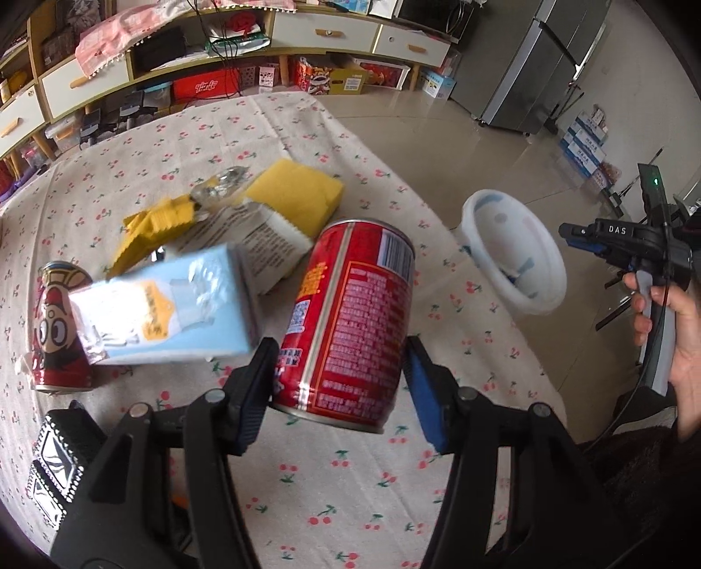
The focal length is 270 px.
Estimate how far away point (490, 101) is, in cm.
112.5
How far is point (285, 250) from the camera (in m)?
0.16
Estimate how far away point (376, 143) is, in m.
0.86
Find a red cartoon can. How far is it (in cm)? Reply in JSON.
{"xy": [339, 362], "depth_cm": 8.4}
